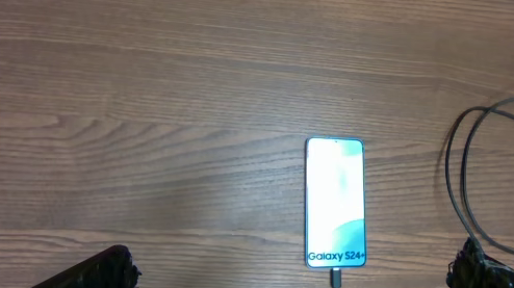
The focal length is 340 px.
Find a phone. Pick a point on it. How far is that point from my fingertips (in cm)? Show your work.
Where the fingertips would meet: at (296, 265), depth ≈ 9.5 cm
Phone: at (334, 154), depth ≈ 42.6 cm
Forward = object depth - fingertip depth = 42.6 - 9.5 = 33.1 cm
Right of the fingertips ≈ 4.5 cm
Down from the fingertips ≈ -2.3 cm
Straight-line distance = sqrt(forward^2 + right^2 + down^2) = sqrt(33.1^2 + 4.5^2 + (-2.3)^2) = 33.5 cm
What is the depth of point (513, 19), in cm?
54.9
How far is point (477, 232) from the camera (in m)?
0.46
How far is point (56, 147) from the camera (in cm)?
36.5
